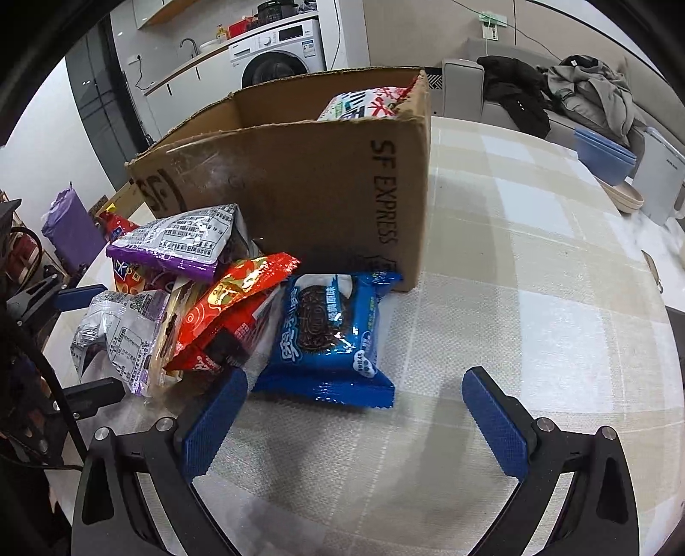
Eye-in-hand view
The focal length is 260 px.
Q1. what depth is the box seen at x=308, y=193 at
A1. The depth is 11.9 cm.

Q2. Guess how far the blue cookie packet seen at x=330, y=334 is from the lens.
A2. I'd estimate 12.6 cm.

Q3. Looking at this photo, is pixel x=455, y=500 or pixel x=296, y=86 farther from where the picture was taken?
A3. Pixel x=296, y=86, it's more distant.

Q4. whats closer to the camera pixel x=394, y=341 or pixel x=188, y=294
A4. Pixel x=188, y=294 is in front.

